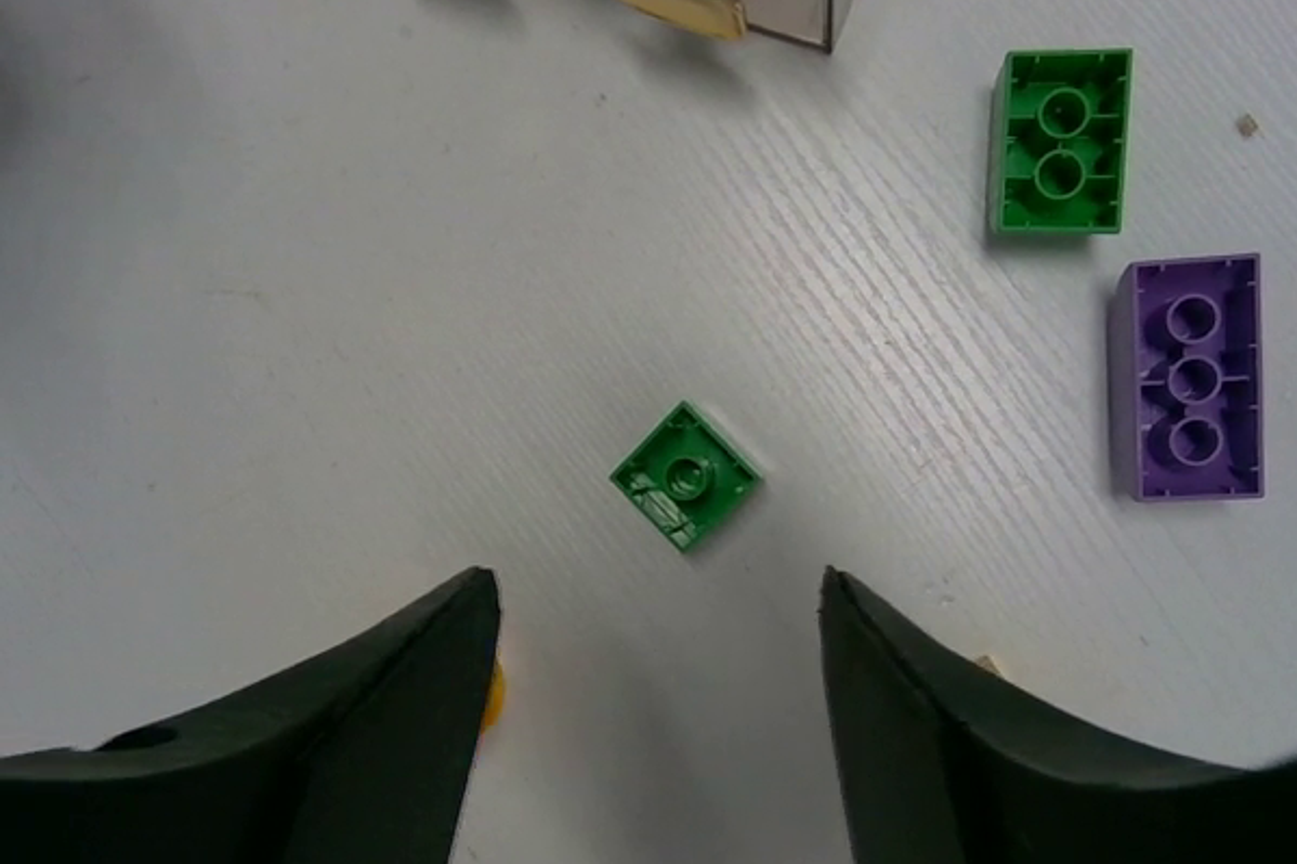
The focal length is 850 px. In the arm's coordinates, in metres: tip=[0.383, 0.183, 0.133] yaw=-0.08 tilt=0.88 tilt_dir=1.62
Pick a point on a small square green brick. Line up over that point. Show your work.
Small square green brick: pixel (689, 477)
Going straight down, the gripper lands at: (730, 543)
Offset right in the picture ~ -0.010 m
Offset up in the picture ~ 0.020 m
Picture right, in the arm's axes = (cos(yaw), sin(yaw)) = (cos(-0.08), sin(-0.08)) = (0.997, -0.080)
Picture up, in the arm's axes = (-sin(yaw), cos(yaw)) = (0.080, 0.997)
Move = offset right * picture right + offset up * picture up = -0.010 * (0.997, -0.080) + 0.020 * (0.080, 0.997) = (-0.008, 0.021) m
Target = tip + move = (0.383, 0.183) + (-0.008, 0.021) = (0.375, 0.204) m
Length of the move = sqrt((-0.008)**2 + 0.021**2) = 0.022 m
Lined up already (within 0.02 m)? 0.022 >= 0.02, so no
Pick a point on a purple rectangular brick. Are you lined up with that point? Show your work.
Purple rectangular brick: pixel (1187, 377)
Going straight down, the gripper lands at: (730, 543)
Offset right in the picture ~ 0.126 m
Offset up in the picture ~ 0.049 m
Picture right, in the arm's axes = (cos(yaw), sin(yaw)) = (cos(-0.08), sin(-0.08)) = (0.997, -0.080)
Picture up, in the arm's axes = (-sin(yaw), cos(yaw)) = (0.080, 0.997)
Move = offset right * picture right + offset up * picture up = 0.126 * (0.997, -0.080) + 0.049 * (0.080, 0.997) = (0.130, 0.039) m
Target = tip + move = (0.383, 0.183) + (0.130, 0.039) = (0.513, 0.222) m
Length of the move = sqrt(0.130**2 + 0.039**2) = 0.136 m
Lined up (within 0.02 m)? 0.136 >= 0.02, so no
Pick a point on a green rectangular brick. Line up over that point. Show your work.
Green rectangular brick: pixel (1059, 144)
Going straight down, the gripper lands at: (730, 543)
Offset right in the picture ~ 0.090 m
Offset up in the picture ~ 0.111 m
Picture right, in the arm's axes = (cos(yaw), sin(yaw)) = (cos(-0.08), sin(-0.08)) = (0.997, -0.080)
Picture up, in the arm's axes = (-sin(yaw), cos(yaw)) = (0.080, 0.997)
Move = offset right * picture right + offset up * picture up = 0.090 * (0.997, -0.080) + 0.111 * (0.080, 0.997) = (0.099, 0.103) m
Target = tip + move = (0.383, 0.183) + (0.099, 0.103) = (0.482, 0.286) m
Length of the move = sqrt(0.099**2 + 0.103**2) = 0.143 m
Lined up already (within 0.02 m)? 0.143 >= 0.02, so no
